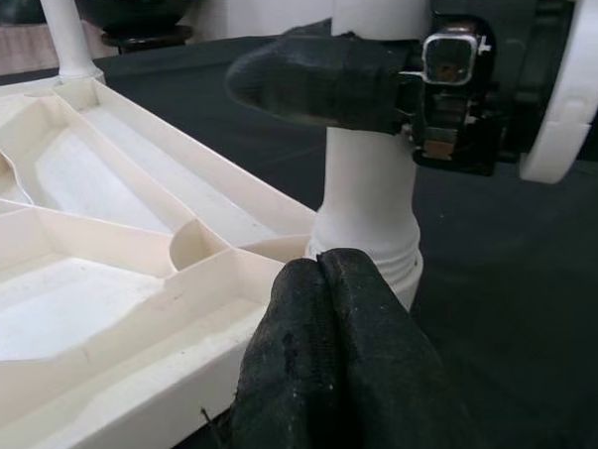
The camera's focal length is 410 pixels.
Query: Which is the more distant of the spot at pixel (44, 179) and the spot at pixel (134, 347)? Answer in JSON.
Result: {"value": "spot at pixel (44, 179)"}
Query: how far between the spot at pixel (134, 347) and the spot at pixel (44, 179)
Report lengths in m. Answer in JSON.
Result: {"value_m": 0.199}
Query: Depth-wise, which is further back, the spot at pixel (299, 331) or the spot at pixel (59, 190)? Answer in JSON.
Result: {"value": "spot at pixel (59, 190)"}
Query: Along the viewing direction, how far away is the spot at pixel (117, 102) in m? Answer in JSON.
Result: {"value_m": 0.394}
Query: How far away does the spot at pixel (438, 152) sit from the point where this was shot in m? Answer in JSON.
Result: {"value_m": 0.109}
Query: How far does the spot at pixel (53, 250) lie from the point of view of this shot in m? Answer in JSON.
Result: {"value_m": 0.207}
